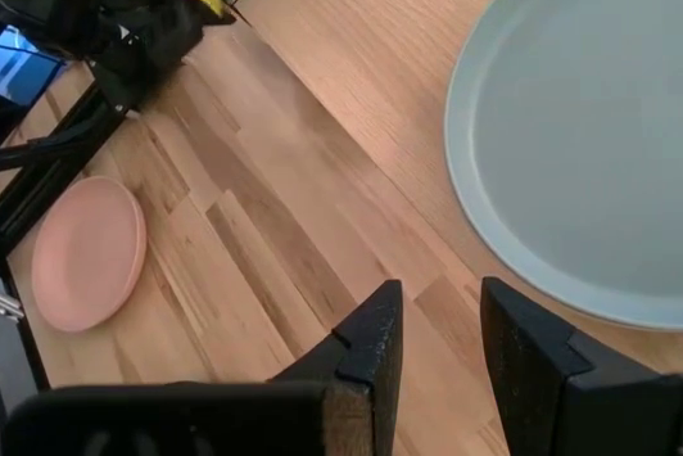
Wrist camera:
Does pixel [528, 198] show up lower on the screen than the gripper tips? No.
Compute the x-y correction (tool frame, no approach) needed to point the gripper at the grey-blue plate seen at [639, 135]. Right by 9.9 cm, up by 2.8 cm.
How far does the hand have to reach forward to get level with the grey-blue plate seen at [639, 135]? 9.9 cm.
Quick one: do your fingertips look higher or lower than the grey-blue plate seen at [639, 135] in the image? Lower.
